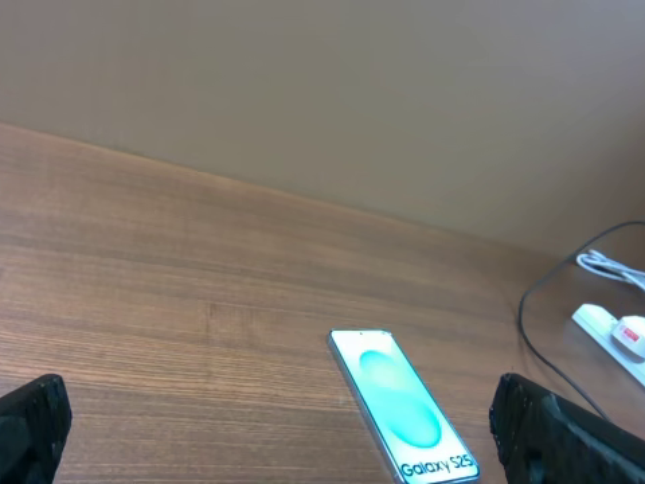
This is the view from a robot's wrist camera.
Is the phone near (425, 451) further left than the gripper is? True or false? False
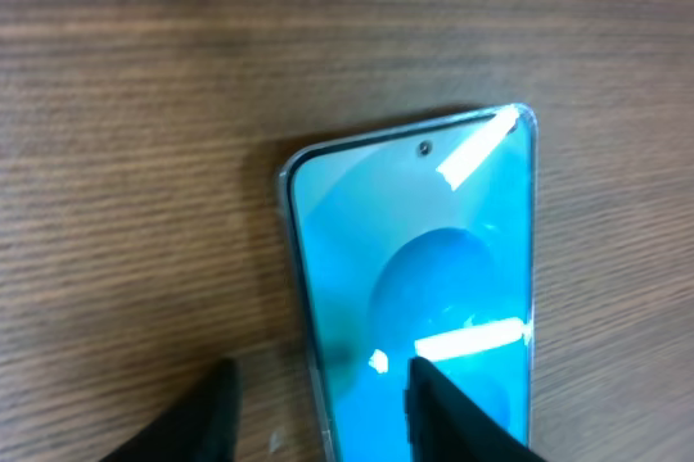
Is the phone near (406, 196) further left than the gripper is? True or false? False
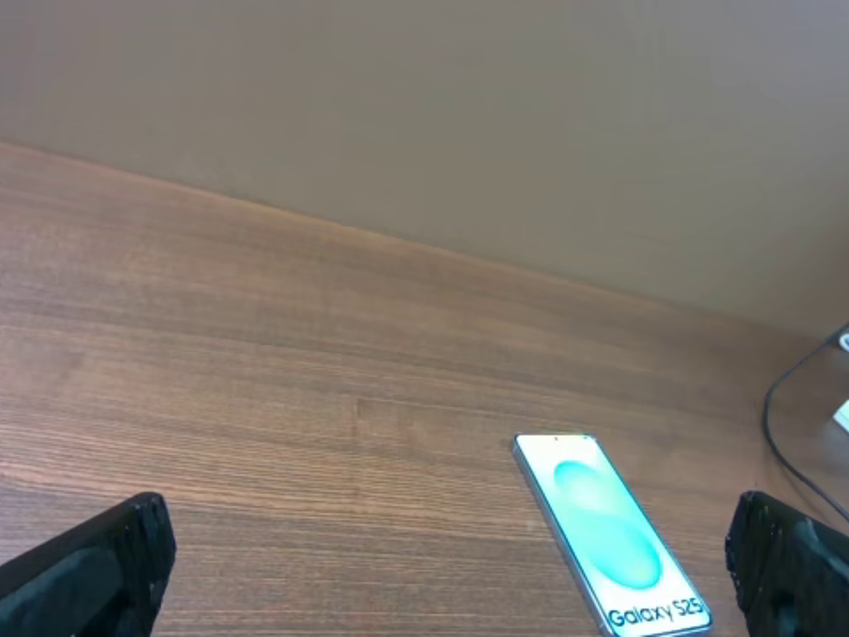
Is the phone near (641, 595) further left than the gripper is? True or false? False
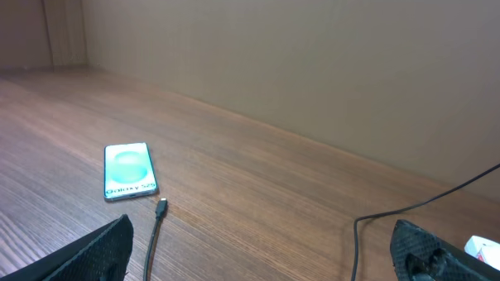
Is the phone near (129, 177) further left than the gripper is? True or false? True
